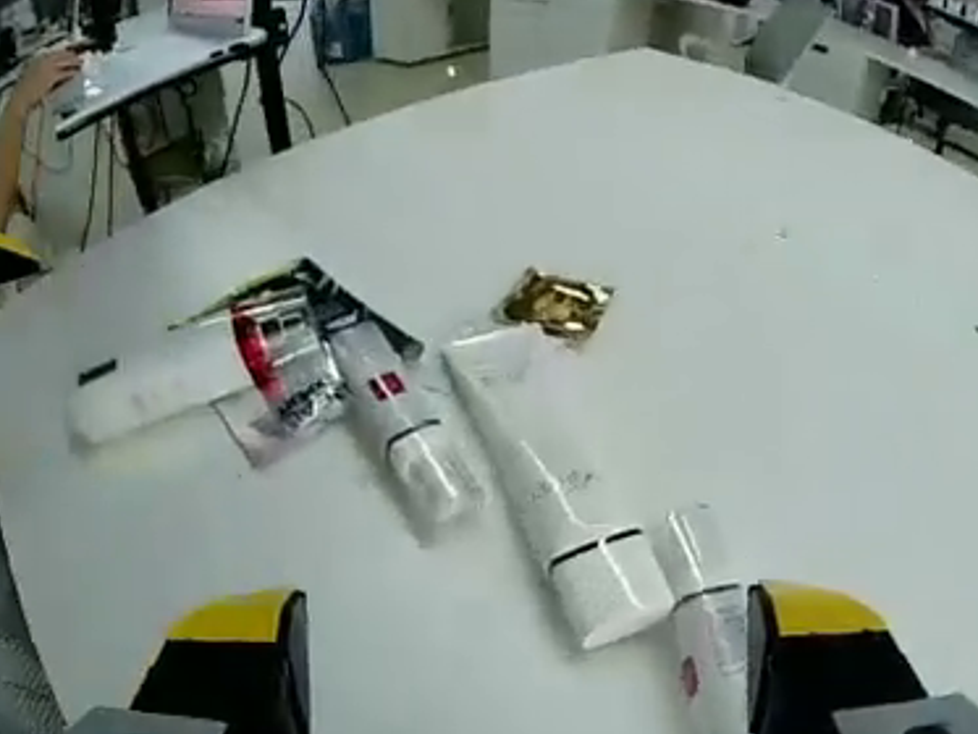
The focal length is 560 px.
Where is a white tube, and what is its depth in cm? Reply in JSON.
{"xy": [591, 546], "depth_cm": 20.9}
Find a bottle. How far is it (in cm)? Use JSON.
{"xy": [711, 609], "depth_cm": 18.8}
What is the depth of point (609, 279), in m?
0.392
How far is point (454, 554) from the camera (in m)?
0.236
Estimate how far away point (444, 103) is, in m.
0.671
